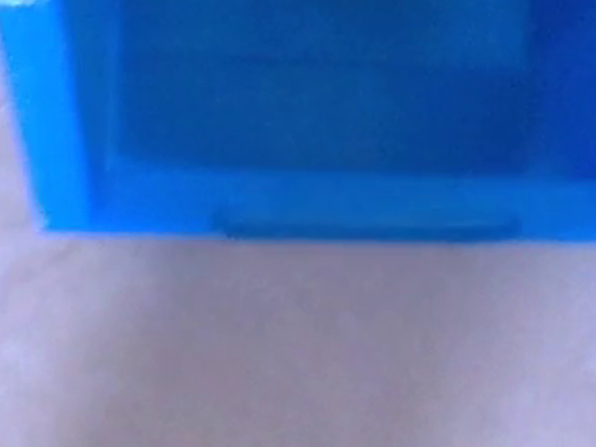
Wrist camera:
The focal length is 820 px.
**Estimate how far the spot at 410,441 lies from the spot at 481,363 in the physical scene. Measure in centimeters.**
approximately 3.3 cm

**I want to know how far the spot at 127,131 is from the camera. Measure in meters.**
approximately 0.235 m

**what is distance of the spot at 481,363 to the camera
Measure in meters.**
approximately 0.252 m

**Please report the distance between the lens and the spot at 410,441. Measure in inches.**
approximately 9.7 in

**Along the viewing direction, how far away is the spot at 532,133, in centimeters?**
approximately 25.1 cm

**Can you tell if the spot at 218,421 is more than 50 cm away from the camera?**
no

